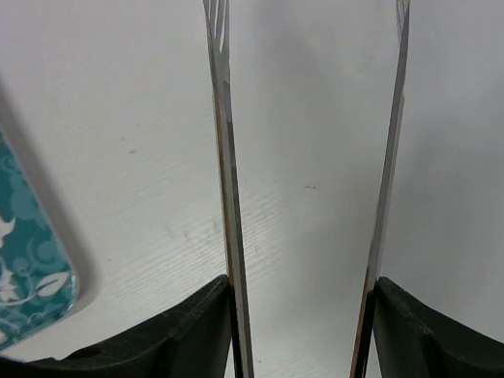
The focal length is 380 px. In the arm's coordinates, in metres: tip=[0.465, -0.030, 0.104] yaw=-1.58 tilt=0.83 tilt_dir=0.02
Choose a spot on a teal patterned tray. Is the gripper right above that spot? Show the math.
Teal patterned tray: at (35, 276)
Spot straight below the gripper: (308, 258)
Offset right in the picture ≈ -0.183 m
Offset up in the picture ≈ -0.011 m
Picture right, in the arm's axes = (cos(yaw), sin(yaw)) = (cos(-1.58), sin(-1.58)) = (-0.009, -1.000)
Picture up, in the arm's axes = (-sin(yaw), cos(yaw)) = (1.000, -0.009)
Move = offset right × picture right + offset up × picture up = -0.183 × (-0.009, -1.000) + (-0.011) × (1.000, -0.009) = (-0.009, 0.183) m
Goal = tip + move = (0.465, -0.030) + (-0.009, 0.183) = (0.456, 0.153) m
Distance to move = √((-0.009)² + 0.183²) = 0.183 m
Lined up (within 0.02 m)? 0.183 ≥ 0.02, so no
